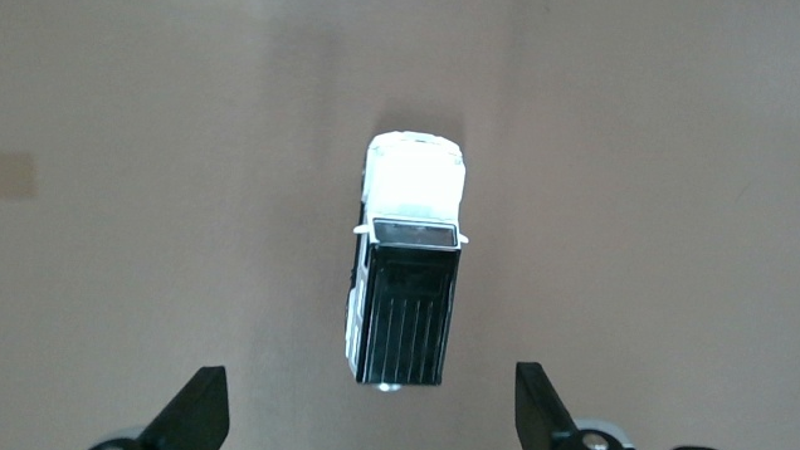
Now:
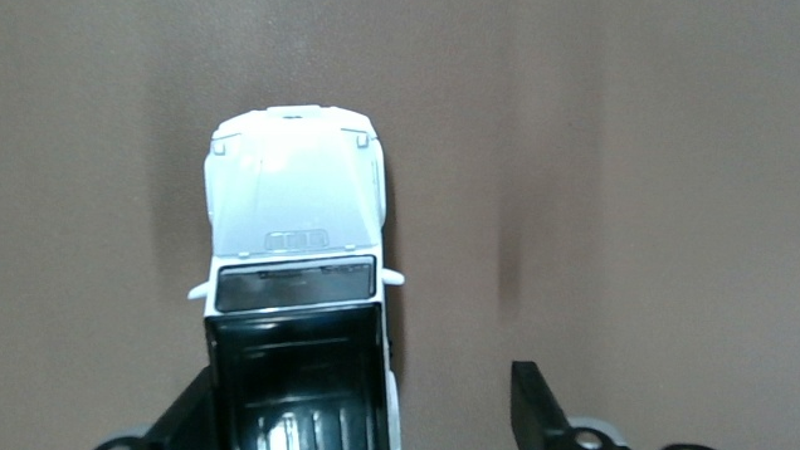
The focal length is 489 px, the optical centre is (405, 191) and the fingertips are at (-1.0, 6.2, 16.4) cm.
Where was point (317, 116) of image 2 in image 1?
[433, 142]
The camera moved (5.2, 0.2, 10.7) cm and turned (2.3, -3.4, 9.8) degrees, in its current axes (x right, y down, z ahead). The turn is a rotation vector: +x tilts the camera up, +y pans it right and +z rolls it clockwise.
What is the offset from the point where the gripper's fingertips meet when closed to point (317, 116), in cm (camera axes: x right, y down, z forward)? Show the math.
Same point in image 1: (433, 142)
Lens distortion: small
Without the rotation = (433, 142) rotated by (-2.3, 3.4, -9.8) degrees = (455, 155)
Disparity in x = 455 - 317 = 138 px
Pixels from centre = 455 - 405 = 50 px
Depth = (focal length * move right - pixels from centre * move ahead) / disparity = (489 * 5.2 - 50 * 10.7) / 138 = (2542.8 - 535) / 138 = 2007.8 / 138 = 14.5 cm
Right of the camera = (x - centre x) * depth / focal length = (317 - 405) * 14.5 / 489 = -2.6 cm
Down from the camera = (y - centre y) * depth / focal length = (116 - 191) * 14.5 / 489 = -2.2 cm
Offset = (right, down, depth) - fingertips = (-2.6, -2.2, 14.5) - (-1.0, 6.2, 16.4) = (-1.6, -8.4, -1.9) cm
Between the fingers? no
